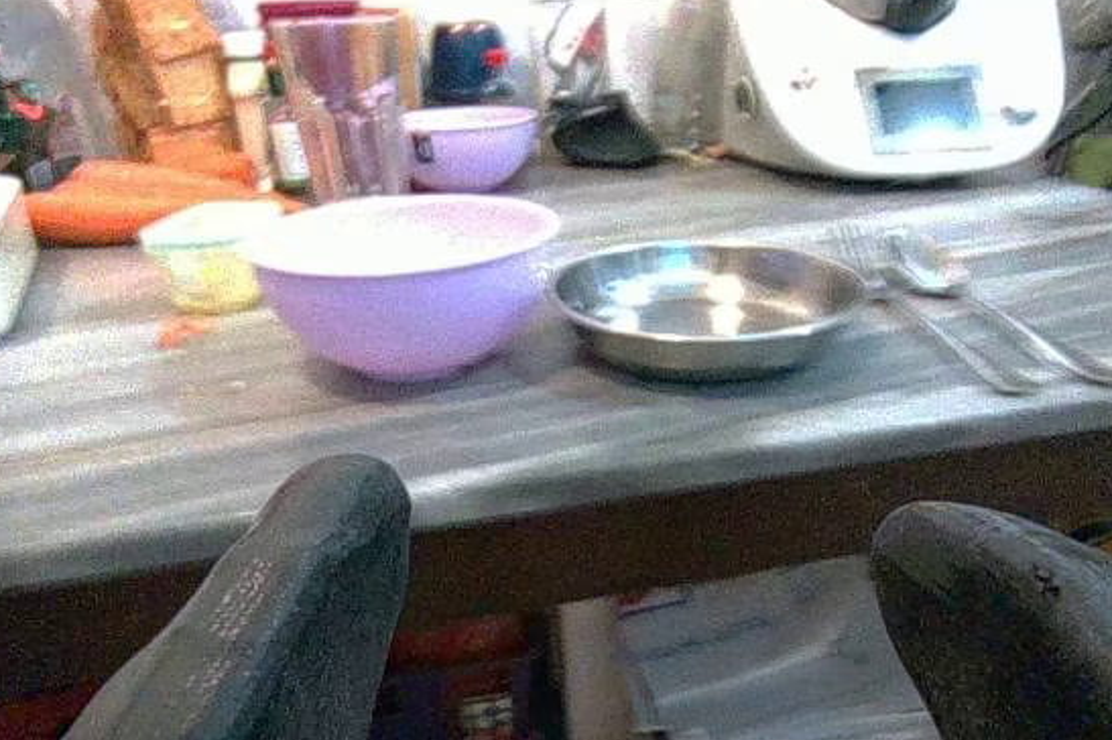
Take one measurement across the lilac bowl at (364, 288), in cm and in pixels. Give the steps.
True size ≈ 12.1 cm
Opposite edges: (263, 288), (541, 288)
Size in pixels = 541 - 263 = 278 px
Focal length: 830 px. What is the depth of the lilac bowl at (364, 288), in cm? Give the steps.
Distance = focal length * true size / size in pixels = 830 * 12.1 / 278 = 36.1 cm
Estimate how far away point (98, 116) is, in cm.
75.4
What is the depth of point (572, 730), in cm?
103.7
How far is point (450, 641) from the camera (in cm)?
98.1
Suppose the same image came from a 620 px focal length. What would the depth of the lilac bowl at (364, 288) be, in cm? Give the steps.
Distance = focal length * true size / size in pixels = 620 * 12.1 / 278 = 27.0 cm
